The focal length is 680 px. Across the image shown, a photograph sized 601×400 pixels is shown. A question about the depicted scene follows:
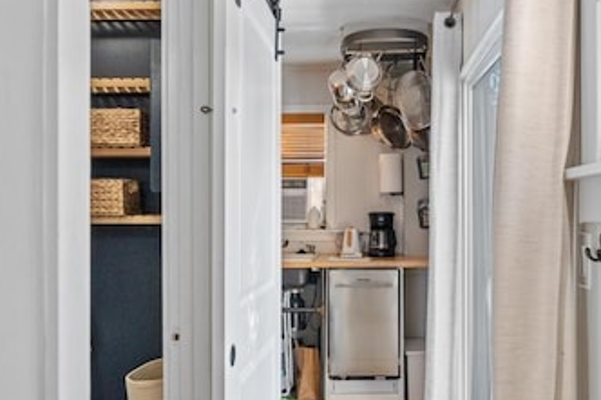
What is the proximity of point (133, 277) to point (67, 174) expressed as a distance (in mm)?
1756

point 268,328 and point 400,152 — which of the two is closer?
point 268,328

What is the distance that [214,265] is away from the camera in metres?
1.89

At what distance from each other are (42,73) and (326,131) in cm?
454

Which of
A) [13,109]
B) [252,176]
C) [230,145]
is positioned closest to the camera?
[13,109]

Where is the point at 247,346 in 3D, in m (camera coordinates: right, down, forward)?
(-0.17, 0.47, 2.17)

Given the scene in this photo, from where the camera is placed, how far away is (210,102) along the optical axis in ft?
6.41

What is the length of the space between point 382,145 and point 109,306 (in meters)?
3.12

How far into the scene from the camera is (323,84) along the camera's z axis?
547 centimetres

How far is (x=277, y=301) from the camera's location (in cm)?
281

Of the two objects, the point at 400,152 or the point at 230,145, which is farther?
the point at 400,152

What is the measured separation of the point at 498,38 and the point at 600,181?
1.47m

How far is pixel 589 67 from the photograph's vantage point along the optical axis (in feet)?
4.36

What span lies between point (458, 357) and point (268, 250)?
4.96ft

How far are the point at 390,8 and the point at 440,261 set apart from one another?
1.54 m

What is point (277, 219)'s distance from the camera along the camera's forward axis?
2837mm

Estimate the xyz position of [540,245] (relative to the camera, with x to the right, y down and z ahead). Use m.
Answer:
(0.49, 0.09, 1.34)

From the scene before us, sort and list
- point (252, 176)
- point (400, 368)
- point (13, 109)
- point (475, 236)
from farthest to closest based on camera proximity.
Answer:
1. point (400, 368)
2. point (475, 236)
3. point (252, 176)
4. point (13, 109)

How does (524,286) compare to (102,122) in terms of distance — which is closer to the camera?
(524,286)

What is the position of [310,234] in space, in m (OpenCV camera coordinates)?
(0.09, 0.28, 5.42)

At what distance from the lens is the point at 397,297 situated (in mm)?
4619

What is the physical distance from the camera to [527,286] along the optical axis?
1.35m

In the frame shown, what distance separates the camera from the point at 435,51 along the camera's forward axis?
12.2 ft
